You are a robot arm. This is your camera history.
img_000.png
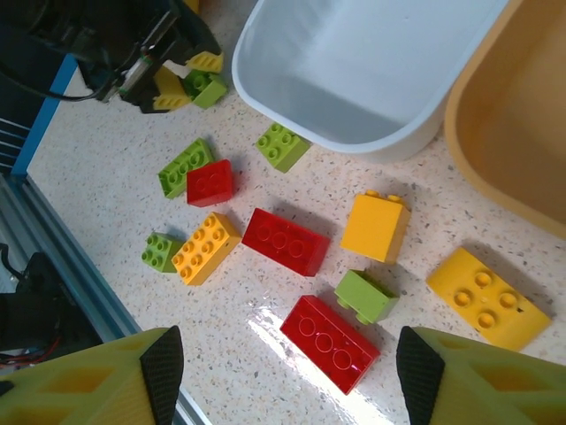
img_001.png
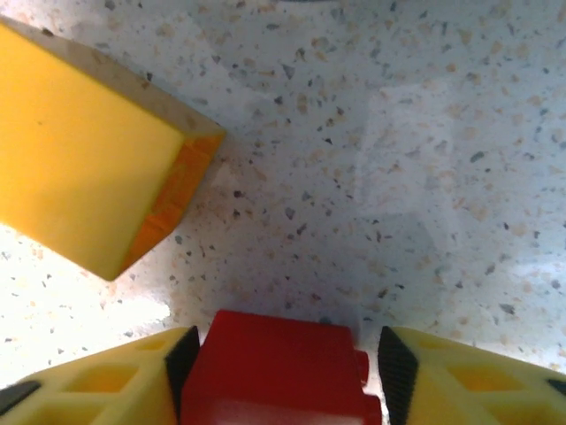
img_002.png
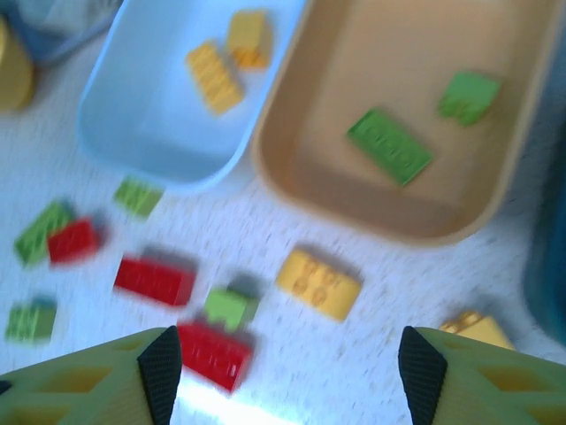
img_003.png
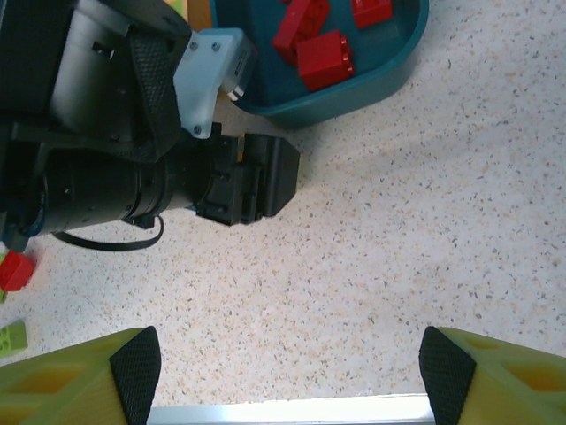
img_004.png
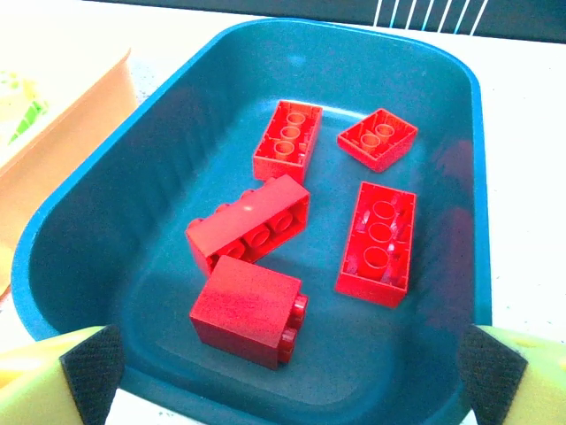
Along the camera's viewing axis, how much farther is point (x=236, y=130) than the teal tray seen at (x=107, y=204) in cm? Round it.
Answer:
11 centimetres
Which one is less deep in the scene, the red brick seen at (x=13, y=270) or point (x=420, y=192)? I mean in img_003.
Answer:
point (x=420, y=192)
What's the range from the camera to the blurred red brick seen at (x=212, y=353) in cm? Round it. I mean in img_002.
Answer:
27 centimetres
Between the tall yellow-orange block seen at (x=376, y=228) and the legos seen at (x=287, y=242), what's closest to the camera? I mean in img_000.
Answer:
the tall yellow-orange block
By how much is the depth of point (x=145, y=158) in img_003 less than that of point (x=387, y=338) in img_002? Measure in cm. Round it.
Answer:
9 centimetres
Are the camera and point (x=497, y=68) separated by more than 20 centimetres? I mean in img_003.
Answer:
yep
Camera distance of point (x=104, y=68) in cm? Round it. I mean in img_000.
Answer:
26 centimetres
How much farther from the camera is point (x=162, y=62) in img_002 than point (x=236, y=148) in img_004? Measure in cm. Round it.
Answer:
10 centimetres
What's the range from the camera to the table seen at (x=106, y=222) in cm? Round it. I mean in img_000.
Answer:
41 centimetres
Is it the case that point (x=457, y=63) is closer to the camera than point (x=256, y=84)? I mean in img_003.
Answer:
yep
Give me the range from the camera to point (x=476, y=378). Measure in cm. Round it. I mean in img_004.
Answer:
9 centimetres
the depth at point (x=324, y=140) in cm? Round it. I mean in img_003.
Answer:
31 centimetres
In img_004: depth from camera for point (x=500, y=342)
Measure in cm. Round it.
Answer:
8 centimetres
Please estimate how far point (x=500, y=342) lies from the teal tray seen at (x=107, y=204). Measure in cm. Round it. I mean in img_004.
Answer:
15 centimetres
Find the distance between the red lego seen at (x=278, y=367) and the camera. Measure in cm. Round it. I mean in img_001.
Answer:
8 centimetres
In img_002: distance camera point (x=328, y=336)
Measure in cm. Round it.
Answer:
27 centimetres
